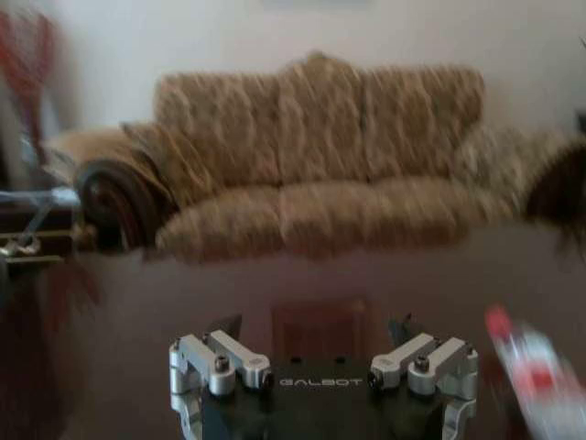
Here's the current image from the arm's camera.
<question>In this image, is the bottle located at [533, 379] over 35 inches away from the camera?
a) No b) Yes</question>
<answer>a) No</answer>
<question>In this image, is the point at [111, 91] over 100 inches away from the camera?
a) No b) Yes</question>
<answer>a) No</answer>
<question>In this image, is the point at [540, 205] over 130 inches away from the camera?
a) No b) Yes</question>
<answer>a) No</answer>
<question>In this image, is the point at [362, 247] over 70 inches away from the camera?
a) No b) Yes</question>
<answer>a) No</answer>
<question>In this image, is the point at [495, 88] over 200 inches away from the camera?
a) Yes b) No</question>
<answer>b) No</answer>
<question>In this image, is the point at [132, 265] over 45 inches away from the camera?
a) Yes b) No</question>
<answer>b) No</answer>
